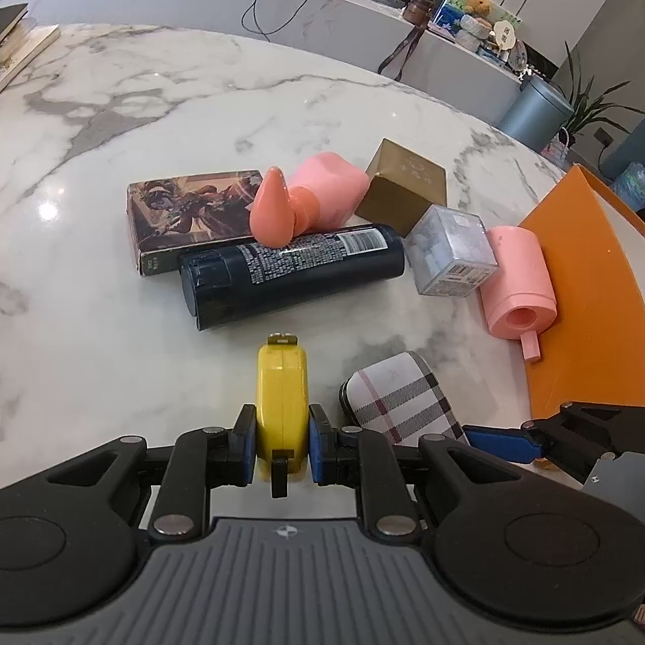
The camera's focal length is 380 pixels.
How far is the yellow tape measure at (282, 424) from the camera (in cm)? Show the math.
Physical span ~ 6.4 cm
Edge pixels: (282, 333), (282, 497)
Apparent span = 497 - 333 = 164 px
Distance = focal length * physical span / apparent span = 380 * 6.4 / 164 = 14.8 cm
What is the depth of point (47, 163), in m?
0.227
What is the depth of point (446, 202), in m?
0.244
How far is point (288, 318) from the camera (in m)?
0.217
